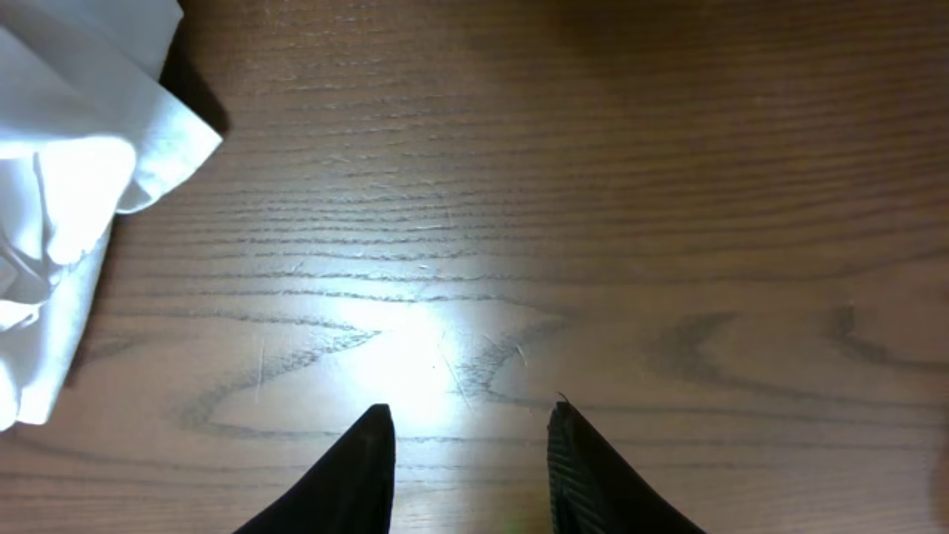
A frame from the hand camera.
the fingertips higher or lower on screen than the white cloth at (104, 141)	Lower
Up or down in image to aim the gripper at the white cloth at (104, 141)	Up
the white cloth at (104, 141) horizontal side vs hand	Left
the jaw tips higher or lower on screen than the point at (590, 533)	Higher
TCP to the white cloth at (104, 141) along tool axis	9.9cm
